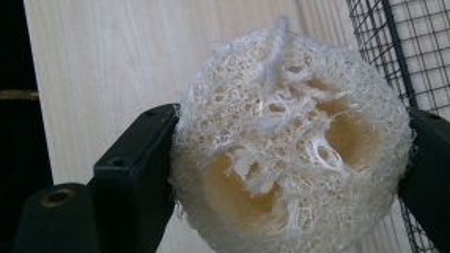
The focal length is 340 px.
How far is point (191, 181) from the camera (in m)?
0.079
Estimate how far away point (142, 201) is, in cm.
6.8
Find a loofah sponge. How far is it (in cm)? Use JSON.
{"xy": [291, 146], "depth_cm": 7.3}
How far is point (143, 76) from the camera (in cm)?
25.7
